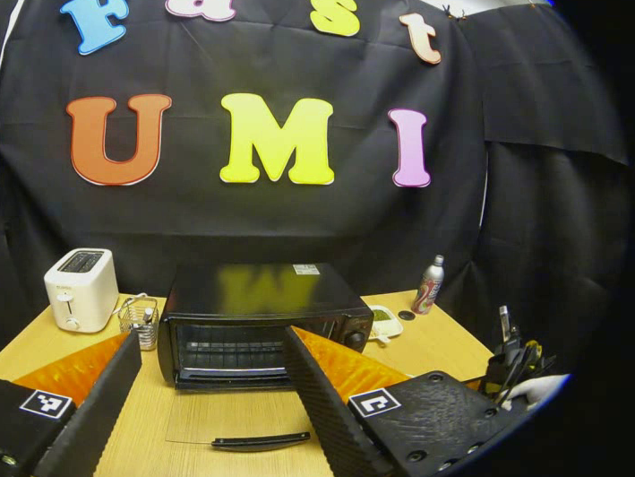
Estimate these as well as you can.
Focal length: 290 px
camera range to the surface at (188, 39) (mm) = 583
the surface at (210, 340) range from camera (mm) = 487
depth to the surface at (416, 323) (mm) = 705
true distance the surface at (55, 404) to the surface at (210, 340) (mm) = 484
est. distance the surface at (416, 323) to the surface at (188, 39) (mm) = 1096
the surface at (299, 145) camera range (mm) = 789
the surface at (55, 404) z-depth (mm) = 45
